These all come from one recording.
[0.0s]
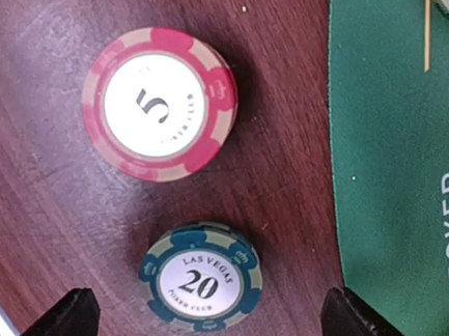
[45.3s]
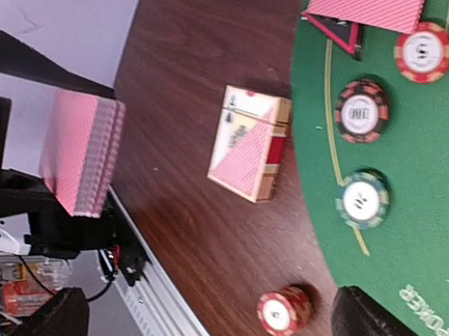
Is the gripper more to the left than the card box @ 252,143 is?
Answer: yes
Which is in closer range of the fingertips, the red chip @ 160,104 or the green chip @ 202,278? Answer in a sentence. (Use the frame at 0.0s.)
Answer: Considering the red chip @ 160,104 and the green chip @ 202,278, the one nearest the gripper tips turns out to be the green chip.
